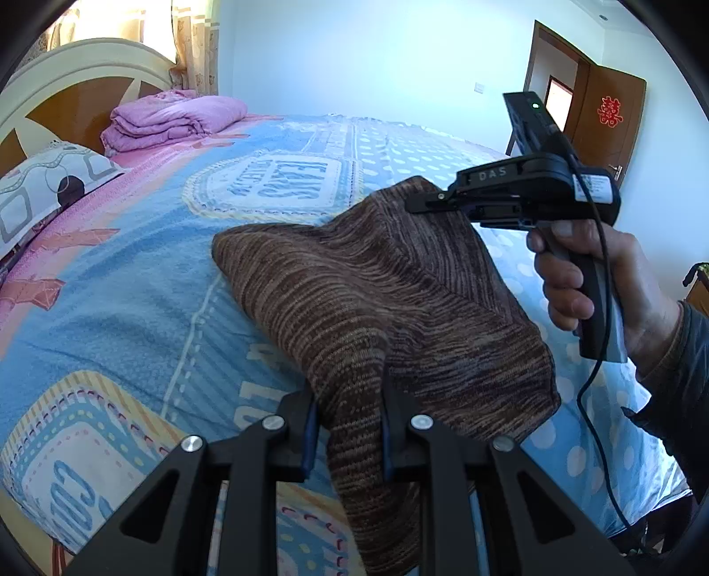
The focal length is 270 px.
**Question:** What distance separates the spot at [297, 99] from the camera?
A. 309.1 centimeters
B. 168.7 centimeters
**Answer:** B. 168.7 centimeters

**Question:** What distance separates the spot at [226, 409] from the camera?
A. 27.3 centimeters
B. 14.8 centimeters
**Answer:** B. 14.8 centimeters

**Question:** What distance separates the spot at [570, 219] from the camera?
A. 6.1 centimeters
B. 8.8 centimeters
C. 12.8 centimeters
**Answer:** C. 12.8 centimeters

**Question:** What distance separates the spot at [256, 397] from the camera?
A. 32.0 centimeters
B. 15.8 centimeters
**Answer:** B. 15.8 centimeters

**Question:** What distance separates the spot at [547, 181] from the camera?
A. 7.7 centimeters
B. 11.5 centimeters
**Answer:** B. 11.5 centimeters

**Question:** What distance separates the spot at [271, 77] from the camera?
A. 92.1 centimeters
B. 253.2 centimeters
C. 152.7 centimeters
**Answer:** C. 152.7 centimeters

